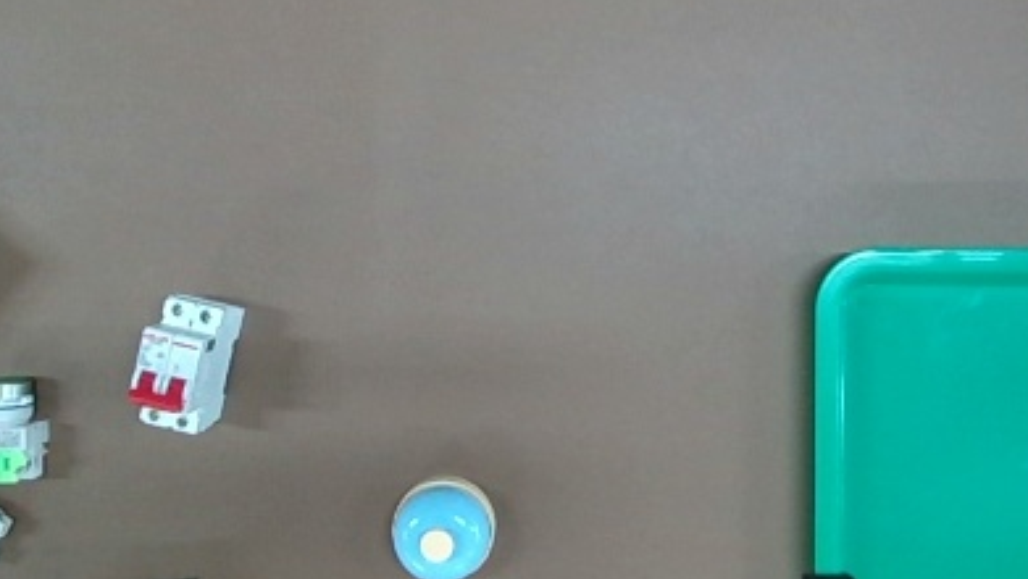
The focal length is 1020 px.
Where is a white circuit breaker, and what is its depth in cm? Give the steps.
Position in the image: (180, 372)
Endpoints: (137, 352), (226, 373)
Size in pixels = sqrt((226 - 137)^2 + (373 - 352)^2) = 91 px
Physical size ≈ 5.5 cm
Distance = focal length * physical size / size in pixels = 1020 * 5.5 / 91 = 61.6 cm
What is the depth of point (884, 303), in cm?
64.5
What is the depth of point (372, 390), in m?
0.649
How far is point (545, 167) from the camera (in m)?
0.649
